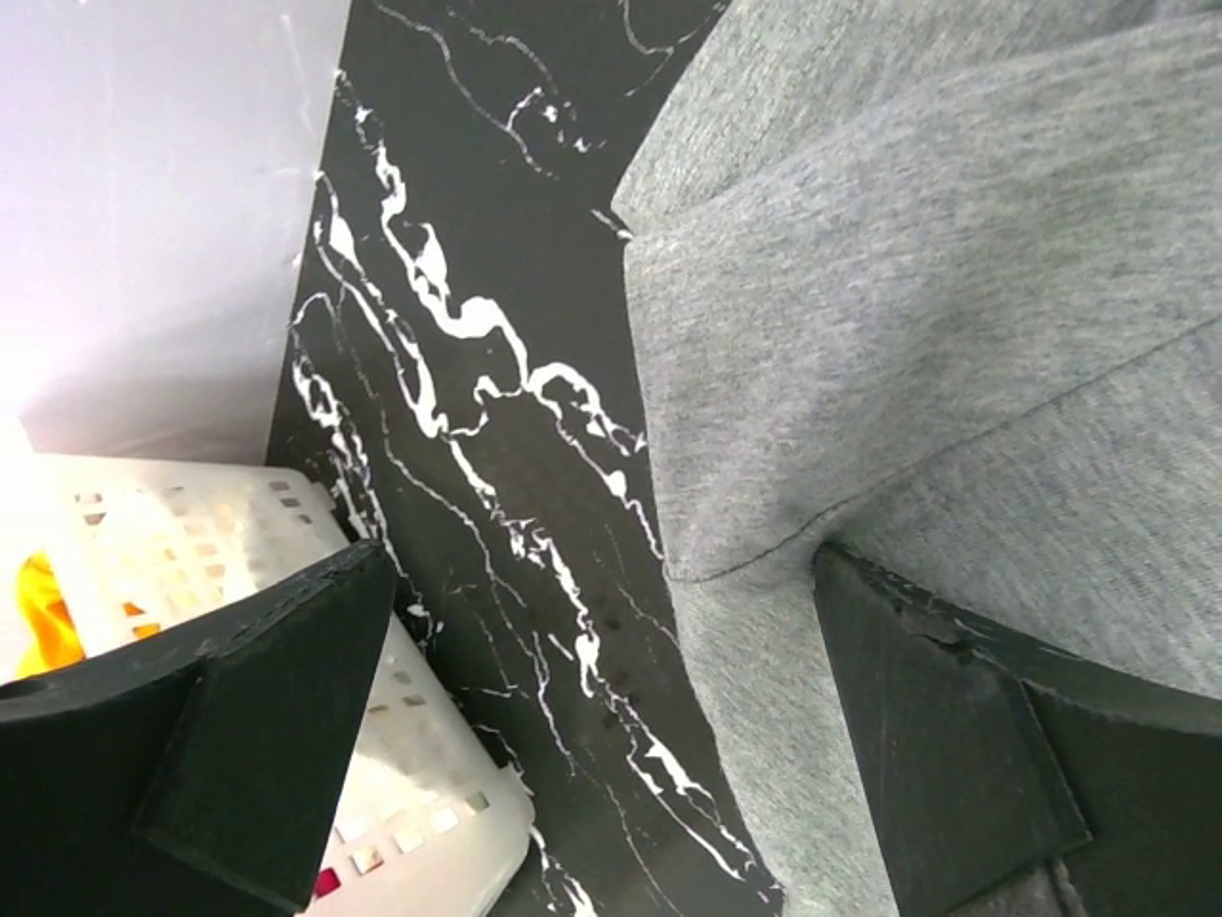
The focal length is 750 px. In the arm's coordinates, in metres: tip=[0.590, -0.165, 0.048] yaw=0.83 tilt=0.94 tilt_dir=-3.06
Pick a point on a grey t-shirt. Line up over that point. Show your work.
Grey t-shirt: pixel (923, 268)
Spot straight below the gripper: (665, 538)
Error right in the image ≈ 0.052 m
Error up in the image ≈ 0.059 m
Image right, in the arm's axes = (cos(yaw), sin(yaw)) = (cos(0.83), sin(0.83)) = (0.675, 0.738)
Image up, in the arm's axes = (-sin(yaw), cos(yaw)) = (-0.738, 0.675)
Move = error right × image right + error up × image up = 0.052 × (0.675, 0.738) + 0.059 × (-0.738, 0.675) = (-0.008, 0.078) m
Goal = tip + move = (0.590, -0.165) + (-0.008, 0.078) = (0.582, -0.087) m
Length of the move = √((-0.008)² + 0.078²) = 0.078 m
Lined up before moving (within 0.02 m)? 0.078 ≥ 0.02, so no
